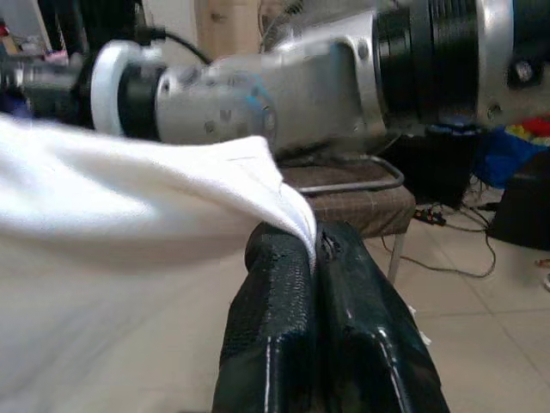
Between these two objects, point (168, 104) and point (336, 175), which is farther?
point (336, 175)

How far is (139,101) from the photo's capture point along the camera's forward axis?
0.18 metres

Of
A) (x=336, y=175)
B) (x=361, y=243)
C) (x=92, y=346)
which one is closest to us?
(x=361, y=243)

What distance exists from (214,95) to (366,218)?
876mm

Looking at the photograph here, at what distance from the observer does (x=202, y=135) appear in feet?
0.59

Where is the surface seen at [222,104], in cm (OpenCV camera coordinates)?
(-2.8, -5.2, 17.4)

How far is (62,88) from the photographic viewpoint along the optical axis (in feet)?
0.58

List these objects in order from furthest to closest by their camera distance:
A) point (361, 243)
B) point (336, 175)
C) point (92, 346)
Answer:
point (336, 175) → point (92, 346) → point (361, 243)

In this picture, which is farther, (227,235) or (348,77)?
(348,77)

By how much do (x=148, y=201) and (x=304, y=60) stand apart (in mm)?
117

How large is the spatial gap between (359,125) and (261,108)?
0.173ft

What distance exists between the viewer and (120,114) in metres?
0.18

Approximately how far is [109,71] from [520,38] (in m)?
0.18

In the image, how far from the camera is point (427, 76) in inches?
6.07

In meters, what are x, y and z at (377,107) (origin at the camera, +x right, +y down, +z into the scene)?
(0.050, -0.051, 0.173)

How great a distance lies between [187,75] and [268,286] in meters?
0.15

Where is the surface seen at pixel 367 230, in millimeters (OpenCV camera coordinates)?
(267, 64, 1023)

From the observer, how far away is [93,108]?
6.79 inches

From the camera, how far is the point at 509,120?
6.10 inches

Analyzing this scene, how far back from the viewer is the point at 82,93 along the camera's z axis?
0.18 m

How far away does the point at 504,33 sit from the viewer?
0.440ft

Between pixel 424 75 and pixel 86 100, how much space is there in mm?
165

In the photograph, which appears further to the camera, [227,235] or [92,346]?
[92,346]
